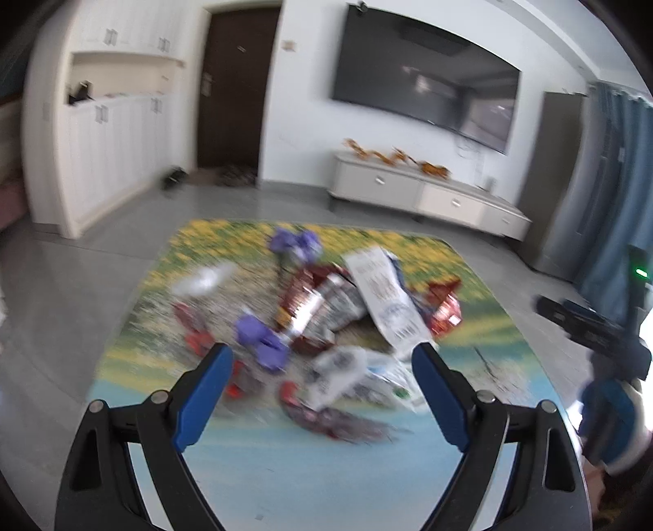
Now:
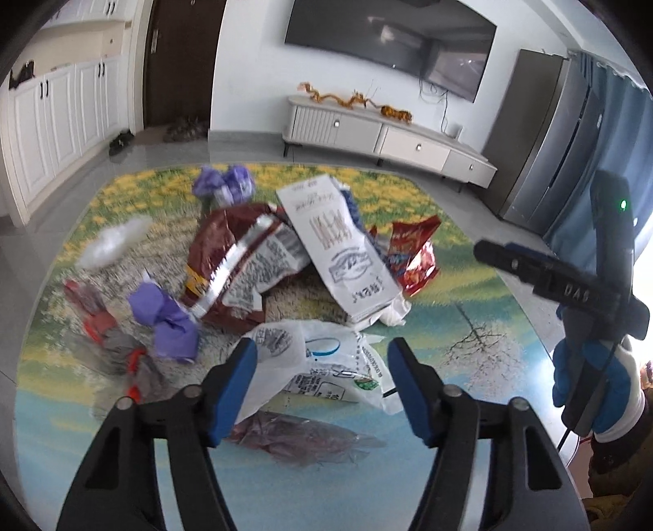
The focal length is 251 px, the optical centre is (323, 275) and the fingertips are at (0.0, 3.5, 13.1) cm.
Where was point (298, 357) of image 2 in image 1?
[359, 372]
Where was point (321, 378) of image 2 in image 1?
[371, 387]
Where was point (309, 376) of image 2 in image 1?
[364, 386]
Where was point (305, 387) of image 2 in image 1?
[360, 393]
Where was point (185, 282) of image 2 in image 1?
[274, 318]
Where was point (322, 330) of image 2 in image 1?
[374, 356]
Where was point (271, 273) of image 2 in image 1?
[339, 317]
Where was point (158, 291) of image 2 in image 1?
[258, 322]
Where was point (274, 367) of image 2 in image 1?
[342, 378]
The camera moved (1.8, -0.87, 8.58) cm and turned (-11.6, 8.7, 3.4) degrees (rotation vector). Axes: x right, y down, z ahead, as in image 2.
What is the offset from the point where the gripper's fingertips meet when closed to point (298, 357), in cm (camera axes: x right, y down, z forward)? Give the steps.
Match in image 1: (359, 372)
Lens distortion: too large to triangulate
Depth ≈ 12.5 cm
Right of the camera ≈ -1.3 cm
Down from the camera ≈ 4.3 cm
From the fingertips = (right, down, depth) − fingertips = (-1.3, 4.3, 12.5) − (0.0, 3.5, 13.1) = (-1.3, 0.8, -0.6) cm
Between the fingers? yes
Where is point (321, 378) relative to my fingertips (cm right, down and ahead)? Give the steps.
Match in image 1: (371, 387)
Lens distortion: too large to triangulate
Depth ≈ 14.9 cm
Right of the camera ≈ -0.1 cm
Down from the camera ≈ 6.5 cm
From the fingertips = (right, down, depth) − fingertips = (-0.1, 6.5, 14.9) − (0.0, 3.5, 13.1) = (-0.1, 3.0, 1.8) cm
Between the fingers? no
